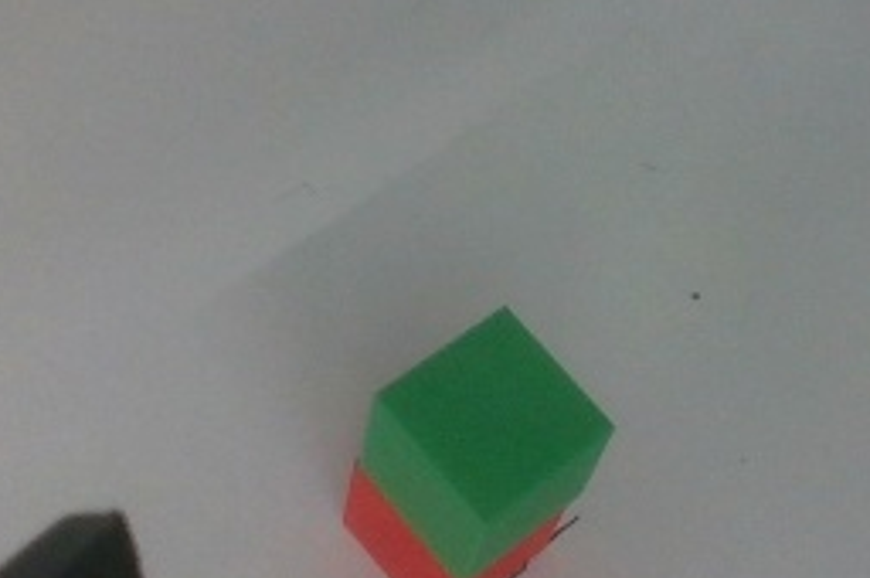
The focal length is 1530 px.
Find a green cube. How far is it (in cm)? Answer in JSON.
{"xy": [487, 436], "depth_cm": 43.7}
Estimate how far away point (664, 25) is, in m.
0.674
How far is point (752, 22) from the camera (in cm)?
68.4
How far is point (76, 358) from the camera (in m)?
0.541
